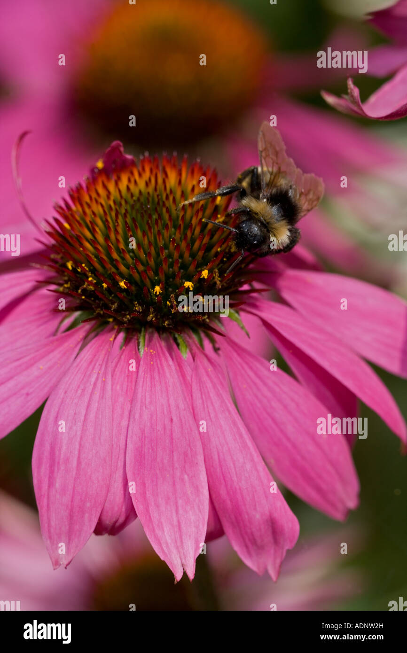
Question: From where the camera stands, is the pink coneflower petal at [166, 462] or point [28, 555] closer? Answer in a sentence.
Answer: That's the pink coneflower petal at [166, 462].

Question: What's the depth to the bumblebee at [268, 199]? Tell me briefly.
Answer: 181 millimeters.

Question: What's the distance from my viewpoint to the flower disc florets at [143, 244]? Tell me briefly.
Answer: About 180 millimeters.

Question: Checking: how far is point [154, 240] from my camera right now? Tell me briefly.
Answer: 181 millimeters from the camera.

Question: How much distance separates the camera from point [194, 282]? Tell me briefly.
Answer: Around 177 millimeters.

